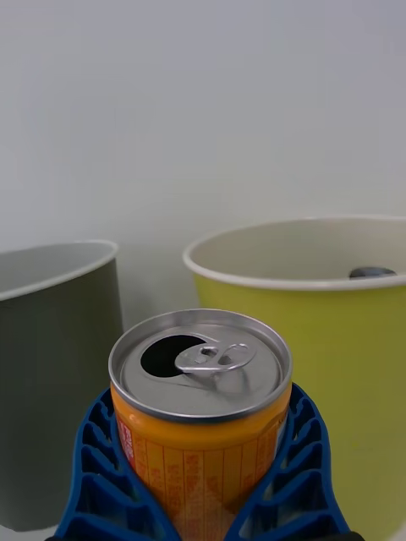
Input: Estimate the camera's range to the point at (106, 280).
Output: around 0.289 m
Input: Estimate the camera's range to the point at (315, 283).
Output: around 0.170 m
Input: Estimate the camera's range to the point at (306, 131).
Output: around 0.321 m
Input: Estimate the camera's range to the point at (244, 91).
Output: around 0.322 m
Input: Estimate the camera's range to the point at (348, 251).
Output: around 0.334 m
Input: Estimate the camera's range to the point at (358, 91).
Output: around 0.299 m
